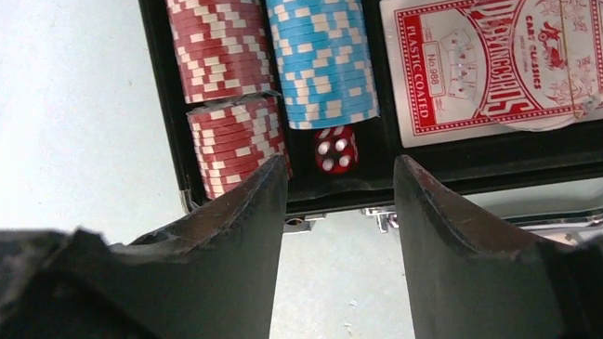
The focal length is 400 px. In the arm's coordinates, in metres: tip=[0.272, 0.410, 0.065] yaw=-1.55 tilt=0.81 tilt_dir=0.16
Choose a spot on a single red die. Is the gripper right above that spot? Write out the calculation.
Single red die: at (335, 150)
Spot straight below the gripper: (347, 153)
Offset right in the image ≈ -0.005 m
Offset up in the image ≈ 0.000 m
Image right, in the arm's axes = (cos(yaw), sin(yaw)) = (cos(-1.55), sin(-1.55)) = (0.021, -1.000)
Image up, in the arm's axes = (-sin(yaw), cos(yaw)) = (1.000, 0.021)
Move = offset right · image right + offset up · image up = -0.005 · (0.021, -1.000) + 0.000 · (1.000, 0.021) = (0.000, 0.005) m
New position = tip + move = (0.272, 0.410) + (0.000, 0.005) = (0.272, 0.415) m
Length of the move = √(0.000² + 0.005²) = 0.005 m
Lined up (within 0.02 m)? 0.005 < 0.02, so yes
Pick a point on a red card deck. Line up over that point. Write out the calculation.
Red card deck: at (501, 51)
Spot straight below the gripper: (347, 153)
Offset right in the image ≈ 0.064 m
Offset up in the image ≈ 0.043 m
Image right, in the arm's axes = (cos(yaw), sin(yaw)) = (cos(-1.55), sin(-1.55)) = (0.021, -1.000)
Image up, in the arm's axes = (-sin(yaw), cos(yaw)) = (1.000, 0.021)
Move = offset right · image right + offset up · image up = 0.064 · (0.021, -1.000) + 0.043 · (1.000, 0.021) = (0.044, -0.063) m
New position = tip + move = (0.272, 0.410) + (0.044, -0.063) = (0.316, 0.347) m
Length of the move = √(0.044² + (-0.063)²) = 0.077 m
Lined up already (within 0.02 m)? 0.077 ≥ 0.02, so no
